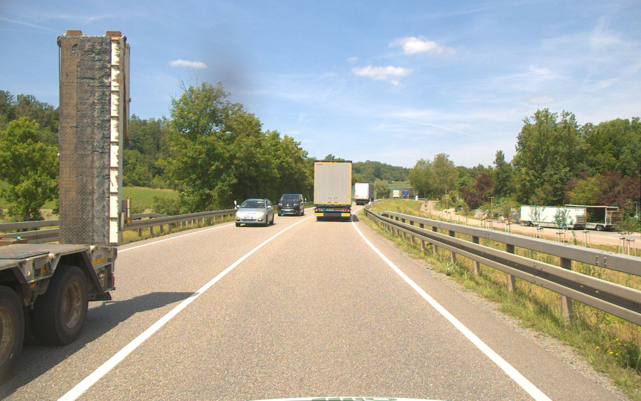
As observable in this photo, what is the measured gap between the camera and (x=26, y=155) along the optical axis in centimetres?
7363

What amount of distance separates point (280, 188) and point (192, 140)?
86.1ft

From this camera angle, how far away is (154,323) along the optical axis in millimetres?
6650

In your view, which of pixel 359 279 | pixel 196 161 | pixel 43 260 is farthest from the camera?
pixel 196 161

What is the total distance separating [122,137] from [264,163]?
53014 mm

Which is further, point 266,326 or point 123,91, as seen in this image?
point 123,91

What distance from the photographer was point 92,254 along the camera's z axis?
601 cm

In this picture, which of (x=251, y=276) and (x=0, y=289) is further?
(x=251, y=276)

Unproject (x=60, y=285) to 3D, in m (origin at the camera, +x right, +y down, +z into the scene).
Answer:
(-2.57, 0.82, 5.24)

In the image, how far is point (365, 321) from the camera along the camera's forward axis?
6894 millimetres

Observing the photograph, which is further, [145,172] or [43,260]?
[145,172]

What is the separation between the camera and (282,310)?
7.54 meters

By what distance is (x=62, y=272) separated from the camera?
6.10 meters

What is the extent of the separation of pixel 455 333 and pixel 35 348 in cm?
443

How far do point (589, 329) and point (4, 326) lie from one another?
620 cm

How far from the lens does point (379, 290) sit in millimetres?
9282

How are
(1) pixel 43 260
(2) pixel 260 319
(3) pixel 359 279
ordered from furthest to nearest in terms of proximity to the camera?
1. (3) pixel 359 279
2. (2) pixel 260 319
3. (1) pixel 43 260

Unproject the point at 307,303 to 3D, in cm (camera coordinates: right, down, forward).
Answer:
(-26, 151, 804)

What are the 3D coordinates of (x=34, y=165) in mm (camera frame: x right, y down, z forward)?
(-40849, -4166, 75497)

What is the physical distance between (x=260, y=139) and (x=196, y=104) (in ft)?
41.2

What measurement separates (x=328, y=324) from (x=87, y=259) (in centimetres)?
289

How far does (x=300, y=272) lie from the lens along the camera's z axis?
11.5 meters

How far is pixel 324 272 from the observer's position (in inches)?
453
